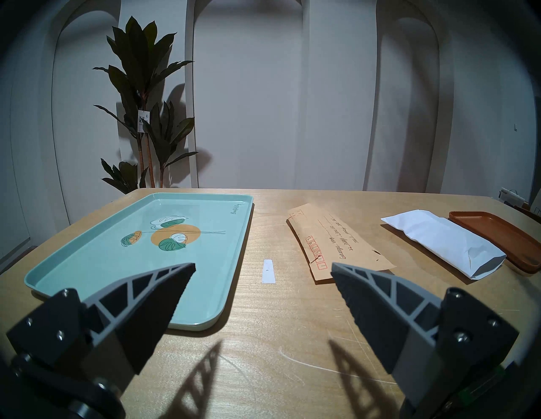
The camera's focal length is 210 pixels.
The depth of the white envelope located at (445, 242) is 26 centimeters.
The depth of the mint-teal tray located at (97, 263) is 23 centimeters.
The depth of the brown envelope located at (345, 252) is 24 centimeters.
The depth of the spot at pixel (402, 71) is 146 centimeters.
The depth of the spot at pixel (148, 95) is 110 centimeters.
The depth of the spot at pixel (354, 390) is 11 centimeters.
